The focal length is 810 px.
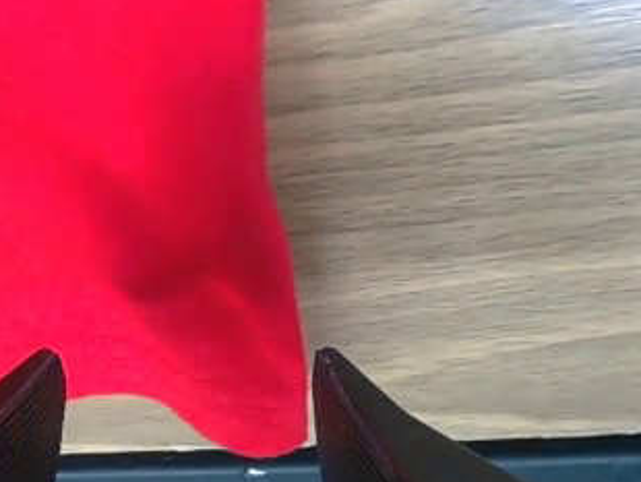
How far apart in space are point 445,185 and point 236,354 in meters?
0.057

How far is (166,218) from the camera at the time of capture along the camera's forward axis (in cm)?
15.9

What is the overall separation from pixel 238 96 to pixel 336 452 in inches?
2.57

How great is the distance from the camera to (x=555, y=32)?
145 mm

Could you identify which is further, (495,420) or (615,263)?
(495,420)

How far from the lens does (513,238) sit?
169 mm

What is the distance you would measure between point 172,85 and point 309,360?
74 millimetres

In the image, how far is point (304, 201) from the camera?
0.164 m

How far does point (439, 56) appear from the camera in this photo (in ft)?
0.483

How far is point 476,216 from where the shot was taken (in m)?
0.166

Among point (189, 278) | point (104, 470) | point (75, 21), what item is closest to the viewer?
point (75, 21)

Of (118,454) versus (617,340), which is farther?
(118,454)

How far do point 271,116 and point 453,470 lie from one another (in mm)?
82

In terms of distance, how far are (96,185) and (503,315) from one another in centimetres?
9.1

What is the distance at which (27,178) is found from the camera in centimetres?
15.6

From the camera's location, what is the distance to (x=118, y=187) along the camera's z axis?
155 mm

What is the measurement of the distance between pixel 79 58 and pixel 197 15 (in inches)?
0.91

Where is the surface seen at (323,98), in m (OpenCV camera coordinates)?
(0.000, -0.026, 0.151)

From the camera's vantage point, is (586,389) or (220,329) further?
(586,389)

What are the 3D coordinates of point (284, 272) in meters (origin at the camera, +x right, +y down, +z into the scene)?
(-0.008, 0.006, 0.169)

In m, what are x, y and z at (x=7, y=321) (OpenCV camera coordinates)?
(-0.071, 0.018, 0.177)

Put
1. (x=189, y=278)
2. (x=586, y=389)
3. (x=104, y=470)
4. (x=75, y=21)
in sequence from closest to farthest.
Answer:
1. (x=75, y=21)
2. (x=189, y=278)
3. (x=586, y=389)
4. (x=104, y=470)

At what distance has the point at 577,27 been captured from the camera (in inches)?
5.68
